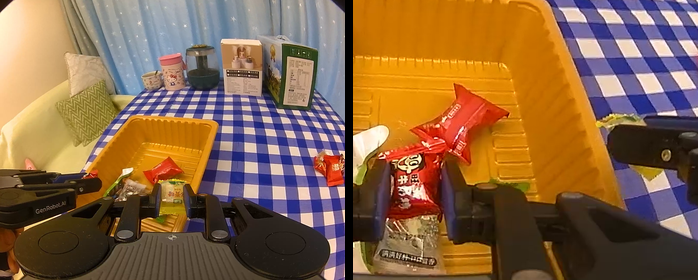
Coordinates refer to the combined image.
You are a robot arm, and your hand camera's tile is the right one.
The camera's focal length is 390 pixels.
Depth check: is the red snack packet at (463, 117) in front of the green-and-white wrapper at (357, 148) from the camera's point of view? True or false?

false

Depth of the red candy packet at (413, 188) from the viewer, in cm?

I'd estimate 13.5 cm.

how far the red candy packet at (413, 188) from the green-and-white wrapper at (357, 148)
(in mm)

Roughly 141 mm.

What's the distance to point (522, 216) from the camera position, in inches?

I'd estimate 3.6 in.

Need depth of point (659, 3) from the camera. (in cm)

It's 53.6 cm away.

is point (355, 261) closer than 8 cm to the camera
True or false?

false

